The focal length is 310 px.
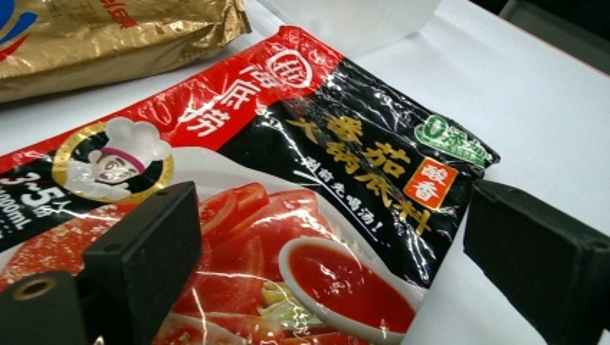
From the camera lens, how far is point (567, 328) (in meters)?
0.061

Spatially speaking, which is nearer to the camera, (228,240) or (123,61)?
(228,240)

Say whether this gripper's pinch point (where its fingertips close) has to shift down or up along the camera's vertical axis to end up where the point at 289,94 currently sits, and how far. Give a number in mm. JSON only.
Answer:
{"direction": "up", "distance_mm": 49}

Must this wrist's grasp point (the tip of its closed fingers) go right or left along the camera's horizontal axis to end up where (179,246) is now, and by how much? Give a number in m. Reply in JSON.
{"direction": "left", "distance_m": 0.039}

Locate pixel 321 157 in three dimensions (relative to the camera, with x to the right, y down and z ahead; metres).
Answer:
(0.007, -0.007, 0.130)

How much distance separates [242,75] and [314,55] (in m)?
0.050

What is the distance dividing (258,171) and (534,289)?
0.092 metres

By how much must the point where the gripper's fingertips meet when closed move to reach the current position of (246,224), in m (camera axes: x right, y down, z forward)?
(-0.028, 0.009, -0.006)

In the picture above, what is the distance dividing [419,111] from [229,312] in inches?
5.52

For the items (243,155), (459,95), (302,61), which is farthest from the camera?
(459,95)

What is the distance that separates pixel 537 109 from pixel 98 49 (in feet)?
1.045

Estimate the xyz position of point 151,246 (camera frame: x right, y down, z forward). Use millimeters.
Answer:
(-31, 15, 64)

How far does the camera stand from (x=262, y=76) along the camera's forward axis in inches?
6.17

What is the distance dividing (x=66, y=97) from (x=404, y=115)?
0.598ft

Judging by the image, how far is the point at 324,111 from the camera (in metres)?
0.164

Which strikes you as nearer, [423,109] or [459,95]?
[423,109]

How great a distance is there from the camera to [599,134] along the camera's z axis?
25.6cm

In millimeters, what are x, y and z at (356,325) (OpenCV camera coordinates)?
(16, 47, 97)

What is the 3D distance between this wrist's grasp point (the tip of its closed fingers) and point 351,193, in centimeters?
1.5

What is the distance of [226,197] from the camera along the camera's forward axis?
0.379ft

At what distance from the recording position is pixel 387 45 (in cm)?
26.9

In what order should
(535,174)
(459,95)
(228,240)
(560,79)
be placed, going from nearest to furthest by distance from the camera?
(228,240)
(535,174)
(459,95)
(560,79)

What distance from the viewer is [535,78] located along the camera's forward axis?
0.965 feet

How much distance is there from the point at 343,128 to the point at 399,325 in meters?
0.094

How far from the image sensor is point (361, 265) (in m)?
0.107

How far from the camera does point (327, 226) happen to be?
110 mm

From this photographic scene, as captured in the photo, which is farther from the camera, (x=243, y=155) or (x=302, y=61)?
(x=302, y=61)
